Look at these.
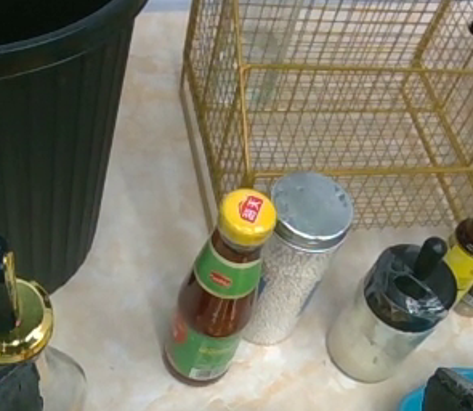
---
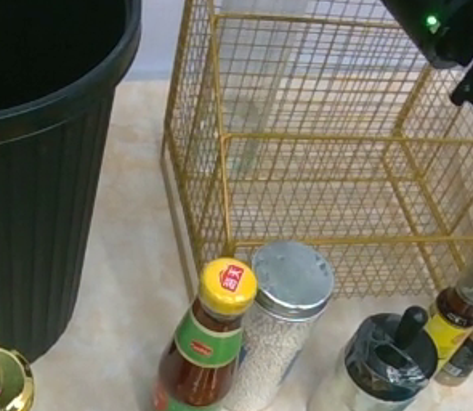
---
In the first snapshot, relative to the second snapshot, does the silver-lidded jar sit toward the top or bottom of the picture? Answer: top
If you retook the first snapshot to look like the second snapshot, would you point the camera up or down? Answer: up
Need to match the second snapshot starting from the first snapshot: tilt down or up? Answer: up
